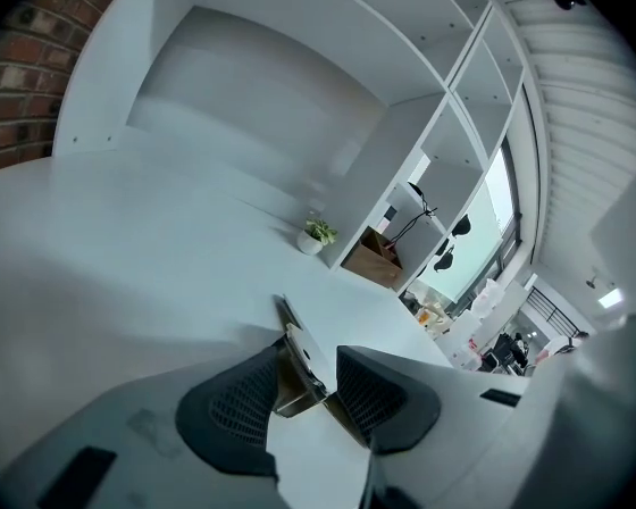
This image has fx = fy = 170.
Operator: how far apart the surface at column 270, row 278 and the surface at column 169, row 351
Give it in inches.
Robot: About 6.1 inches apart.
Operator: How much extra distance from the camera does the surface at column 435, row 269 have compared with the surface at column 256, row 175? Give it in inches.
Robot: Estimated 44.6 inches.
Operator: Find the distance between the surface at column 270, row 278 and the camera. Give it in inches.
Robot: Roughly 9.0 inches from the viewpoint.
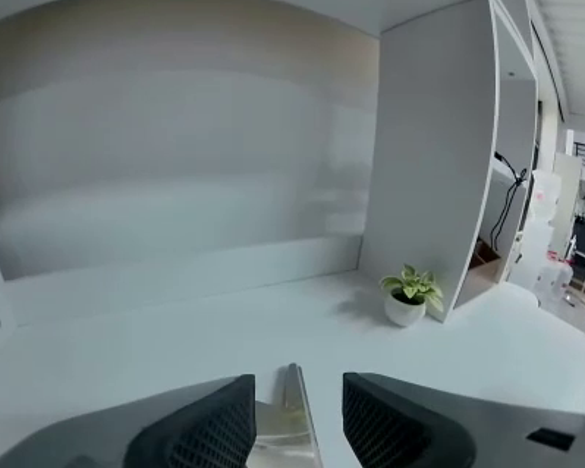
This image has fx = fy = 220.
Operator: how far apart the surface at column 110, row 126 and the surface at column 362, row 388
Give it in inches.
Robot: About 18.8 inches apart.
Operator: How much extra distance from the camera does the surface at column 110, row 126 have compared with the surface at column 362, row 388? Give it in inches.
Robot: Estimated 9.3 inches.
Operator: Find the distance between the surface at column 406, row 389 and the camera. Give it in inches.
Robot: Roughly 2.5 inches from the viewpoint.
